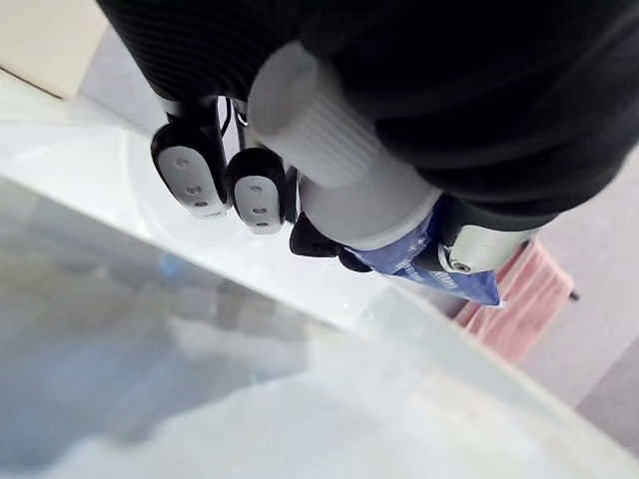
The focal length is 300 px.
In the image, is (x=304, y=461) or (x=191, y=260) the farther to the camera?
(x=191, y=260)

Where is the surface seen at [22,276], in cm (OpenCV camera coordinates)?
(-10.8, 0.9, 10.5)

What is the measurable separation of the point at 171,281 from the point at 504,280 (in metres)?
0.750

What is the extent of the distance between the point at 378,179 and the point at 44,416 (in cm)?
9.8

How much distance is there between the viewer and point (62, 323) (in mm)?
97

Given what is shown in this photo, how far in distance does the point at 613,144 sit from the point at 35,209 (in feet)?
0.676

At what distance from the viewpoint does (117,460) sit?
7.3 centimetres

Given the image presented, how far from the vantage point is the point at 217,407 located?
102mm

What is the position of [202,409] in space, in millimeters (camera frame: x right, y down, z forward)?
(-41, 52, 98)

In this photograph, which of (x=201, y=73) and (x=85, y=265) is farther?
(x=85, y=265)

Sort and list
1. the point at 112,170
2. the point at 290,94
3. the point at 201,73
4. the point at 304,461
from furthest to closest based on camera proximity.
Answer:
the point at 112,170 > the point at 304,461 > the point at 201,73 > the point at 290,94

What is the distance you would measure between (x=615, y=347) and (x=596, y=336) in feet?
0.580

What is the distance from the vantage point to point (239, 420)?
103mm

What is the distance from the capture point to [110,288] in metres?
0.124

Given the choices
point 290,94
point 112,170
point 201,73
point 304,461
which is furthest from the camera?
point 112,170

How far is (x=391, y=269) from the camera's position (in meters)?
0.098

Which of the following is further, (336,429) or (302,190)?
(336,429)

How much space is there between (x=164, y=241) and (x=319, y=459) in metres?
0.146

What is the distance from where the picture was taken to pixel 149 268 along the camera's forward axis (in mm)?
153

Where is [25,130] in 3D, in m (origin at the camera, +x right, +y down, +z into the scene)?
(-0.154, -0.062, 0.151)

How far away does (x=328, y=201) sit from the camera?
6.9 cm

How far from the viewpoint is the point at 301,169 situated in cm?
6.0
